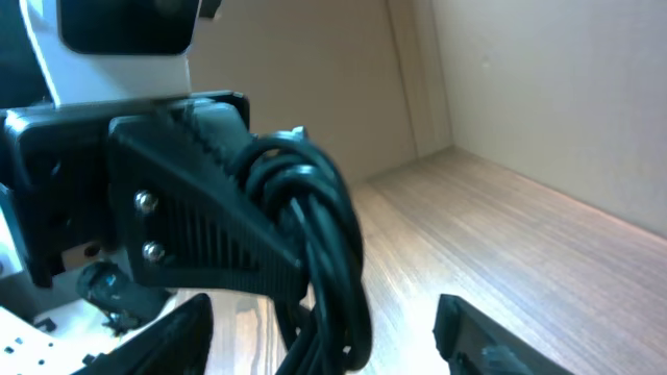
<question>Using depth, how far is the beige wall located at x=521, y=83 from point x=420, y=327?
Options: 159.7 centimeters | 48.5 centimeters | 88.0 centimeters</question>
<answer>48.5 centimeters</answer>
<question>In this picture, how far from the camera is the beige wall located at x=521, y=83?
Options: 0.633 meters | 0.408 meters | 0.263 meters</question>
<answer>0.633 meters</answer>
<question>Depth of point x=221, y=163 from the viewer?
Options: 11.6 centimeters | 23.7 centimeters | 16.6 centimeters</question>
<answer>11.6 centimeters</answer>
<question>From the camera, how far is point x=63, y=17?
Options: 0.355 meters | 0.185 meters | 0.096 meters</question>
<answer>0.096 meters</answer>
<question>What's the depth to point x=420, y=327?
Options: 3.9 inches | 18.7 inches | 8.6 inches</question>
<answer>18.7 inches</answer>
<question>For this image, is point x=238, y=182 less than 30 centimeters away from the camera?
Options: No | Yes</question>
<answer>Yes</answer>
